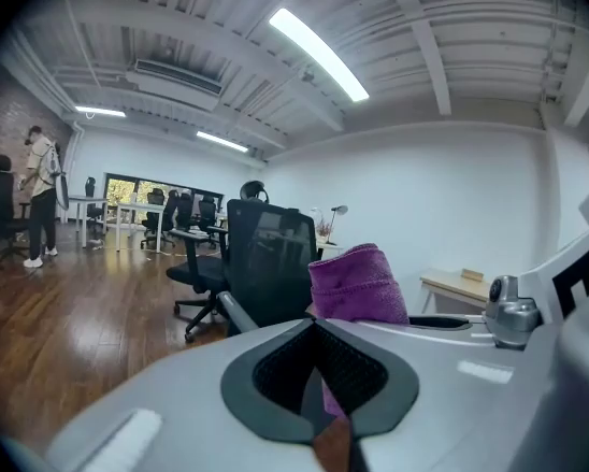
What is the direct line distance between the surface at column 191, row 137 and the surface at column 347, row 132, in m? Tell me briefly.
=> Somewhere around 3.73m.
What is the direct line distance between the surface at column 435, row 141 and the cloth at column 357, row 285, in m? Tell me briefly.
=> Somewhere around 2.58m.
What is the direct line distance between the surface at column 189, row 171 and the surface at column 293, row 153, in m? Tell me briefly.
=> Somewhere around 2.91m.
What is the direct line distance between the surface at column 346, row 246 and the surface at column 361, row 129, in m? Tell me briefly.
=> Somewhere around 1.94m.
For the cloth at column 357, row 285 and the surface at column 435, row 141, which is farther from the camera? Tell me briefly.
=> The surface at column 435, row 141 is deeper.
